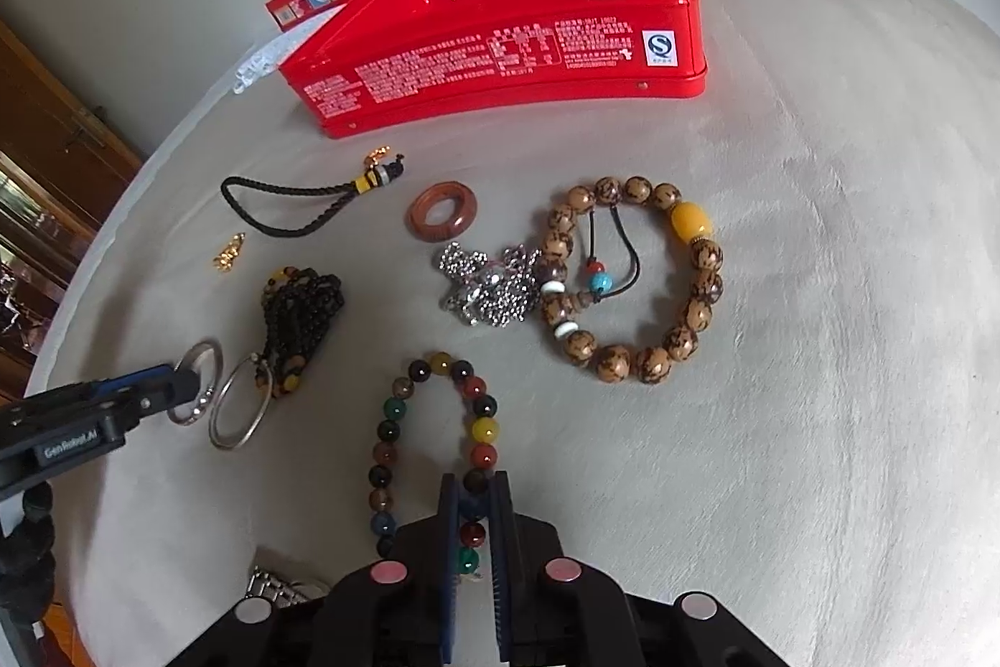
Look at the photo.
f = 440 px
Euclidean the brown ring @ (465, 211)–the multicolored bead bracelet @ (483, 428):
9.1cm
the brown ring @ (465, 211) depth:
17.2cm
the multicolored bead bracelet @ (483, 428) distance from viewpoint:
13.6cm
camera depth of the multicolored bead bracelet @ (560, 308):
13.6cm
